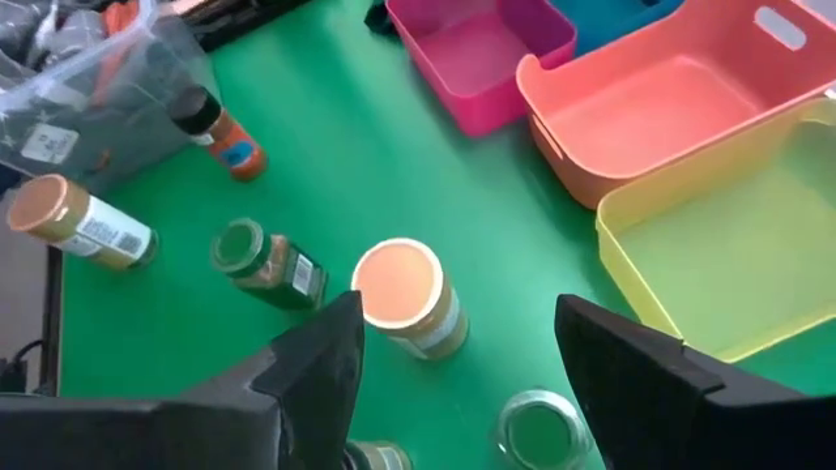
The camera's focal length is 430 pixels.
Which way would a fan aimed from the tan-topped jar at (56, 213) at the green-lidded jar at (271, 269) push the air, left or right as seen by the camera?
right
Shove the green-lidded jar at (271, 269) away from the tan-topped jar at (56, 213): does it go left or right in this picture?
right
